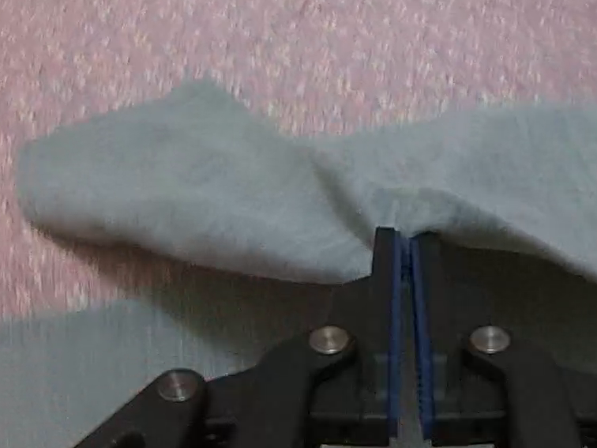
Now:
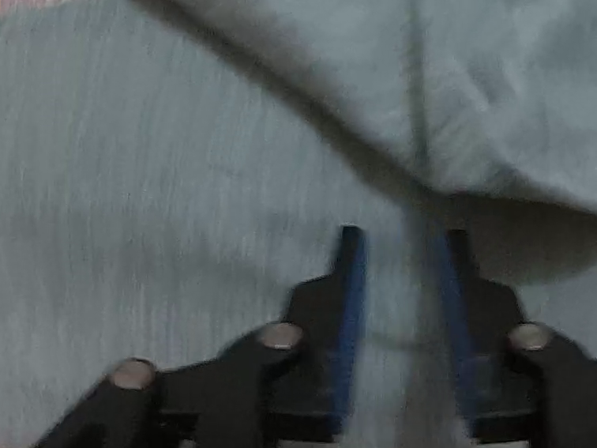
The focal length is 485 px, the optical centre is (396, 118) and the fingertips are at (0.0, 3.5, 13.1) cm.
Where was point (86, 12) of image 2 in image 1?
[104, 315]
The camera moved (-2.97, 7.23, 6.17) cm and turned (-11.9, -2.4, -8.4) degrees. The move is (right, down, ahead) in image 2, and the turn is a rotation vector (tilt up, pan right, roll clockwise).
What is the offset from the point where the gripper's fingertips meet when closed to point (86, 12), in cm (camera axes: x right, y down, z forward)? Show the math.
Same point in image 1: (104, 315)
Lens distortion: too large to triangulate
Estimated depth ≈ 14.8 cm
Right of the camera ≈ -11.4 cm
Down from the camera ≈ -3.9 cm
Offset = (right, down, depth) - fingertips = (-11.4, -3.9, 14.8) - (0.0, 3.5, 13.1) = (-11.4, -7.4, 1.7) cm
Between the fingers? no
